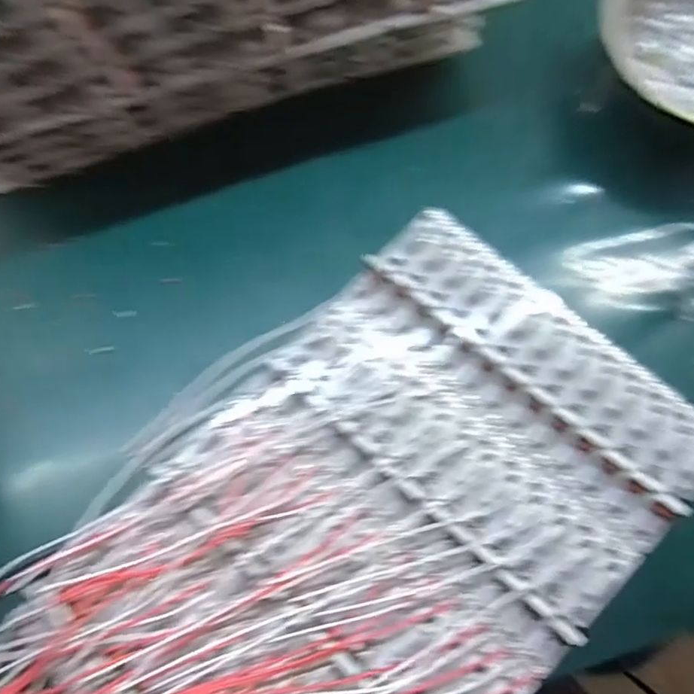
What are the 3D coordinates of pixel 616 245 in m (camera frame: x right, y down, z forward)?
(0.163, -0.058, 0.340)

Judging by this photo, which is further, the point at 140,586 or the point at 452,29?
the point at 452,29

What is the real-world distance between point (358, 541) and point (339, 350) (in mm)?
98

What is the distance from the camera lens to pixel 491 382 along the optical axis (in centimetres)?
27.4

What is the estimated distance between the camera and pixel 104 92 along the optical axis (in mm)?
281

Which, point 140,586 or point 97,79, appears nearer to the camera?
point 140,586

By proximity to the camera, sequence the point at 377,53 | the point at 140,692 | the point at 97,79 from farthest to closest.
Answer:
the point at 377,53
the point at 97,79
the point at 140,692

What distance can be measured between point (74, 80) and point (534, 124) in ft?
0.88

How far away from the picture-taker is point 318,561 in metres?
0.23

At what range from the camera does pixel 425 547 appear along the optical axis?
0.24m

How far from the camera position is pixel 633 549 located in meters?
0.24

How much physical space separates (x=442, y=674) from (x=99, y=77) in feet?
1.03

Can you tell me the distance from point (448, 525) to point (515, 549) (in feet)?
0.11

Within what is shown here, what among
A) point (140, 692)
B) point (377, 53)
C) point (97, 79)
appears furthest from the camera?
point (377, 53)

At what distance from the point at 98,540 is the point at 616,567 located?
0.804ft

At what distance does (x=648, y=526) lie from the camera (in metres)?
0.24

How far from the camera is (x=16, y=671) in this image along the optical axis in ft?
0.76

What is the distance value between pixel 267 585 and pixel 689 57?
0.37 metres

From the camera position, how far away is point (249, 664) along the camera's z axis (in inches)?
8.95

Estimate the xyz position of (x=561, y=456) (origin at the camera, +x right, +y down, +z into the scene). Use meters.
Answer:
(0.105, 0.055, 0.260)

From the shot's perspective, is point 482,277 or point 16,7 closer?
point 16,7

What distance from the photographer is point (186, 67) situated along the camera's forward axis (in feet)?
0.93

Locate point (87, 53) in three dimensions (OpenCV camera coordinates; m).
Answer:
(-0.114, -0.125, 0.260)
